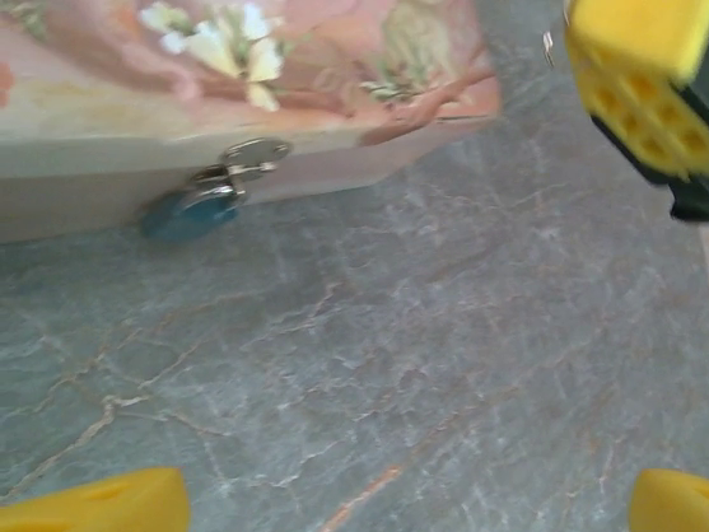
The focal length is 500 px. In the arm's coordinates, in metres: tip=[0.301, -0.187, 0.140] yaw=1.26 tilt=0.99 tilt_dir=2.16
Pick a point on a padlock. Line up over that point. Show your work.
Padlock: pixel (187, 213)
Where the gripper would land: (176, 467)
Error right in the image ≈ -0.019 m (measured parallel to the ground, though from here the point appears right of the landing spot)
Error up in the image ≈ 0.082 m
Image right, in the arm's axes = (cos(yaw), sin(yaw)) = (cos(1.26), sin(1.26)) = (0.306, 0.952)
Image up, in the arm's axes = (-sin(yaw), cos(yaw)) = (-0.952, 0.306)
Move = error right × image right + error up × image up = -0.019 × (0.306, 0.952) + 0.082 × (-0.952, 0.306) = (-0.084, 0.007) m
Goal = tip + move = (0.301, -0.187) + (-0.084, 0.007) = (0.217, -0.180) m
Length of the move = √((-0.084)² + 0.007²) = 0.084 m
Lined up before the move (within 0.02 m)? 0.084 ≥ 0.02, so no
